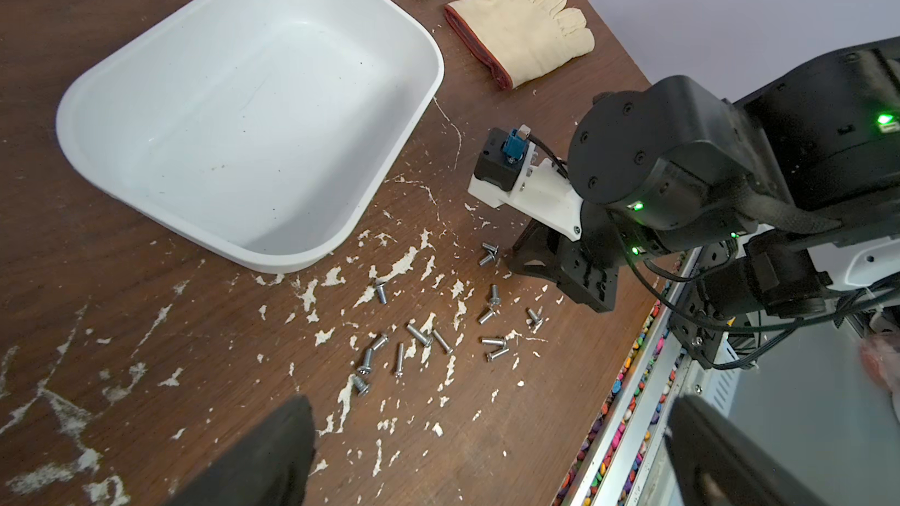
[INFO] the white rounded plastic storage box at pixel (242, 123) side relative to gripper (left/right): left
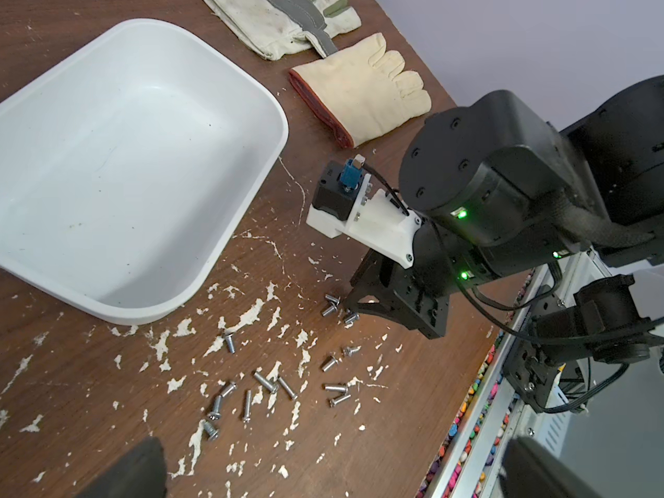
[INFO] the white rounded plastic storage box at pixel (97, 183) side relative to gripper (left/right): left
